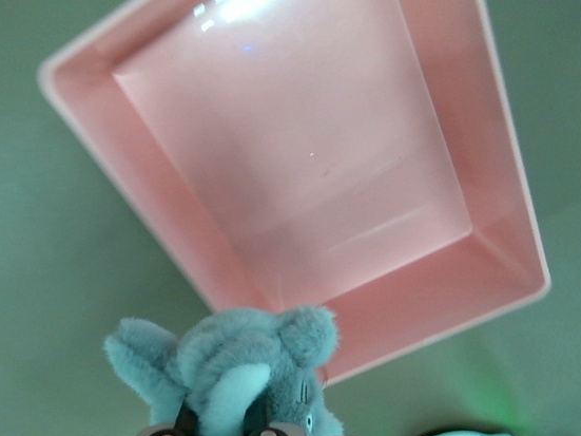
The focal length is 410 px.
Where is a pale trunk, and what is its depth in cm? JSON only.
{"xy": [241, 376], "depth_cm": 13.6}
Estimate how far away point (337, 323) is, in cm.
41.2
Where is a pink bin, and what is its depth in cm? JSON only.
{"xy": [335, 158], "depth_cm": 36.0}
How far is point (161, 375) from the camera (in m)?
0.153
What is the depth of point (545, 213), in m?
0.393
